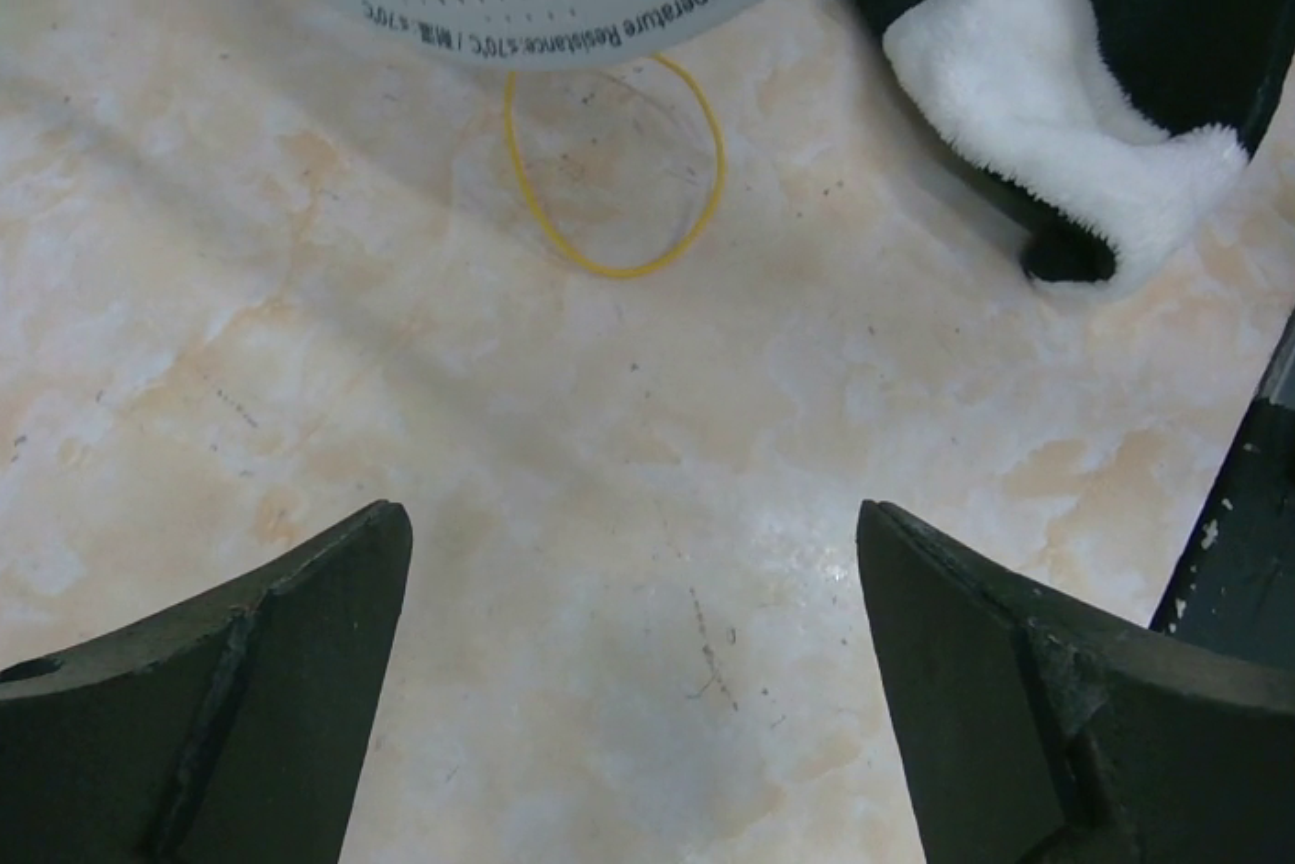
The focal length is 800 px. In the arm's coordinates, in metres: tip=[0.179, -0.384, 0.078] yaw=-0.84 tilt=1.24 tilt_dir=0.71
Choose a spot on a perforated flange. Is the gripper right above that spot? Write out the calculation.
Perforated flange: pixel (512, 24)
Spot straight below the gripper: (616, 584)
Gap right in the picture ≈ -0.023 m
Gap up in the picture ≈ 0.075 m
Picture right, in the arm's axes = (cos(yaw), sin(yaw)) = (cos(-0.84), sin(-0.84)) = (0.667, -0.745)
Picture up, in the arm's axes = (-sin(yaw), cos(yaw)) = (0.745, 0.667)
Move = gap right × picture right + gap up × picture up = -0.023 × (0.667, -0.745) + 0.075 × (0.745, 0.667) = (0.041, 0.067) m
Goal = tip + move = (0.179, -0.384) + (0.041, 0.067) = (0.220, -0.317) m
Length of the move = √(0.041² + 0.067²) = 0.079 m
Lined up (within 0.02 m)? 0.079 ≥ 0.02, so no
